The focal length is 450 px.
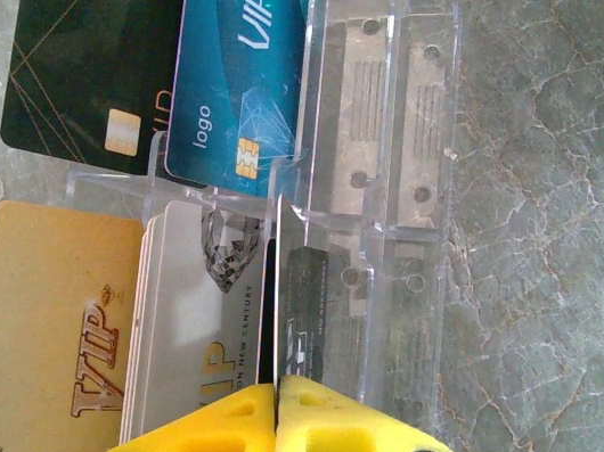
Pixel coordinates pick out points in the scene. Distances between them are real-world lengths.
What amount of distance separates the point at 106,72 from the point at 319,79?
0.236ft

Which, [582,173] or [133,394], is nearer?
[133,394]

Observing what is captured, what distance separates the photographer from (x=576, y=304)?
174 mm

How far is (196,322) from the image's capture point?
0.375ft

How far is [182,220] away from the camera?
112 mm

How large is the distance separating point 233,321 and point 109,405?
0.04 metres

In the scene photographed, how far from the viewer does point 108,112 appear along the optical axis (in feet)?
0.37

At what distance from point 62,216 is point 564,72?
0.19m

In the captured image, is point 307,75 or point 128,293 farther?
point 307,75

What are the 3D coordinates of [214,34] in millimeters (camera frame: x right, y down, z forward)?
(-24, -52, 122)

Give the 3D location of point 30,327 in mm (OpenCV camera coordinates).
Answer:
(-63, 24, 100)

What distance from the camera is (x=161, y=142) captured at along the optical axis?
0.11 metres

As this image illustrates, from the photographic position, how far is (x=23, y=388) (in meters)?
0.10

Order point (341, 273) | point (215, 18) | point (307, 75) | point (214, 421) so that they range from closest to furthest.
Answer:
point (214, 421)
point (215, 18)
point (307, 75)
point (341, 273)

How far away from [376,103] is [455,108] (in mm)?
39

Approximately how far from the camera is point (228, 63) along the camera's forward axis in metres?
0.13

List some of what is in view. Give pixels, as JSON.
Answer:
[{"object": "thin dark credit card", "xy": [301, 317]}]

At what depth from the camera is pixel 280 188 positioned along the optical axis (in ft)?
0.45
